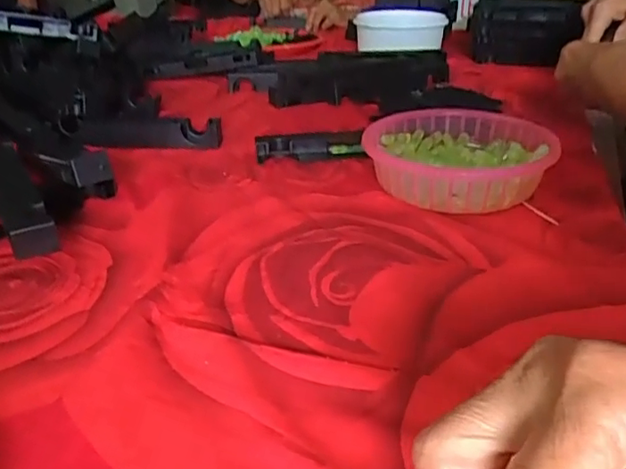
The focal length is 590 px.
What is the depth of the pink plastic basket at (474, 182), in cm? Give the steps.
Edge pixels: (362, 145), (561, 145)
True size ≈ 18.8 cm
Size in pixels = 561 − 362 = 199 px
Depth = focal length × true size ÷ size in pixels = 590 × 18.8 ÷ 199 = 55.7 cm
